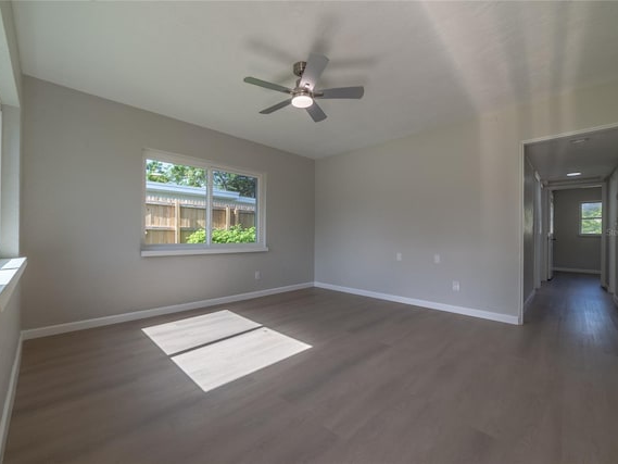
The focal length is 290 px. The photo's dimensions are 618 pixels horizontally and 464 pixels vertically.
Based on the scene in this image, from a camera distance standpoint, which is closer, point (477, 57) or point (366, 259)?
point (477, 57)

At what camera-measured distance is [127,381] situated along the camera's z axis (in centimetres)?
205

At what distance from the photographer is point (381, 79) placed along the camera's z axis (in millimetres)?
2856

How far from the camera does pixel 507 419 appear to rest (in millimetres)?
1757

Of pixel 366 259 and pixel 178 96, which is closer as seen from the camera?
pixel 178 96

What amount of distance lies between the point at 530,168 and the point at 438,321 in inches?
119

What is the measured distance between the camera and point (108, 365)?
226cm

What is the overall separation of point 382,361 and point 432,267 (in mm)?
2198

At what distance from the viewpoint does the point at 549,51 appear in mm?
2456

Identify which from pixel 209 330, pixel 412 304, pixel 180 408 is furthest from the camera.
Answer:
pixel 412 304

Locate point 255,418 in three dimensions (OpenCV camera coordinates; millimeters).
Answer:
(-321, 1117, 1693)

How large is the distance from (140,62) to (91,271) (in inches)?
88.1

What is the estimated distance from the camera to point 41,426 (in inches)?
61.4

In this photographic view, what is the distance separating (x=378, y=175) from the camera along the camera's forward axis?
4.87 m

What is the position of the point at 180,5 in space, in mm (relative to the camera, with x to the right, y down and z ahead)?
(-886, -1556, 1928)

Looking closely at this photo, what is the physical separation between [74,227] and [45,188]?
46 centimetres

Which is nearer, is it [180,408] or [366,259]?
[180,408]

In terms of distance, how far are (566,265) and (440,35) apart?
9.34 metres

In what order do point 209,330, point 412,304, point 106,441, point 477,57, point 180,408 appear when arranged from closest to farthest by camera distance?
1. point 106,441
2. point 180,408
3. point 477,57
4. point 209,330
5. point 412,304

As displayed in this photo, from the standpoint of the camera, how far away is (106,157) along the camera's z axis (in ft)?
10.5

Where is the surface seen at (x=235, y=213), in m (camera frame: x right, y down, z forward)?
(-1.21, -0.30, 4.61)

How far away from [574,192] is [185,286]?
10.4 m

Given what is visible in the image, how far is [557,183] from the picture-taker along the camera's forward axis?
689 cm
